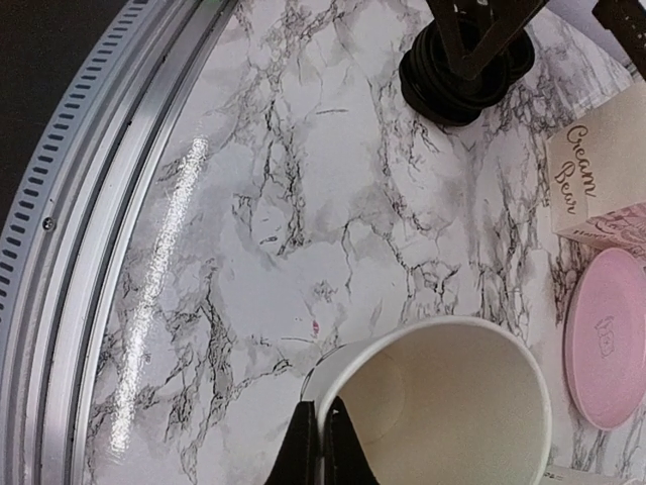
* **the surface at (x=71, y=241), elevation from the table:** 0.000 metres
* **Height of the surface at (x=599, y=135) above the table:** 0.080 metres
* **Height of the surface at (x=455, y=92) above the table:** 0.049 metres
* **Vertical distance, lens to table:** 0.242 metres
